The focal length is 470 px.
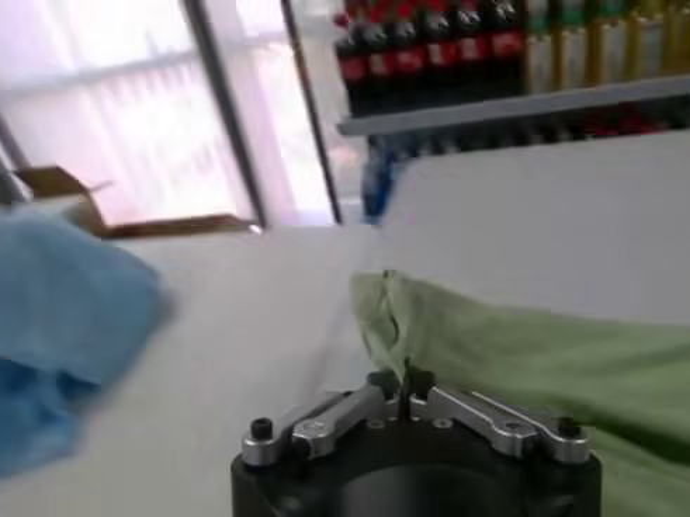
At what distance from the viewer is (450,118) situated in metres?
1.08

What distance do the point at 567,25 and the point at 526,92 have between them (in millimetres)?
147

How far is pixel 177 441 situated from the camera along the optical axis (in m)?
0.30

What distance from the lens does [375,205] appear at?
1236mm

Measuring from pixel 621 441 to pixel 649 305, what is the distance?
0.11 m

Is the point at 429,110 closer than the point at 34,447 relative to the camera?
No

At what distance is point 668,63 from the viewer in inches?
36.45

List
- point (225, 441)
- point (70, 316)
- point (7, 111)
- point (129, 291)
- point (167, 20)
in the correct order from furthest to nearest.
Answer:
point (7, 111)
point (167, 20)
point (129, 291)
point (70, 316)
point (225, 441)

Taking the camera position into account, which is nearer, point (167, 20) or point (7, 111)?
point (167, 20)

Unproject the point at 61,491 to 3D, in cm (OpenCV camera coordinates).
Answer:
(-17.1, 14.0, 28.4)

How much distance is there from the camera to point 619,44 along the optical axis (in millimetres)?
927

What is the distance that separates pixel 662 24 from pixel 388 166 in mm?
688

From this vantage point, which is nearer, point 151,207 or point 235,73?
point 235,73

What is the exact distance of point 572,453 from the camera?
151 mm

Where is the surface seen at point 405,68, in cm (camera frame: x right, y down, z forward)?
(14.0, -43.5, 106.1)

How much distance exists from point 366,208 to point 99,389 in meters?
0.95

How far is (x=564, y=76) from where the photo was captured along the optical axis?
985 millimetres

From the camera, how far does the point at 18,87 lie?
2105mm

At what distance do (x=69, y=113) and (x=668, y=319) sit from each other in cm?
240.6

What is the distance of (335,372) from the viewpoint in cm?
31.1

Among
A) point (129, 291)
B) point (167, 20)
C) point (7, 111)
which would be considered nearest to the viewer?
point (129, 291)

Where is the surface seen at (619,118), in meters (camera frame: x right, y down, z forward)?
(0.664, -0.338, 1.085)

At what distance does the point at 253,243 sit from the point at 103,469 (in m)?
0.27
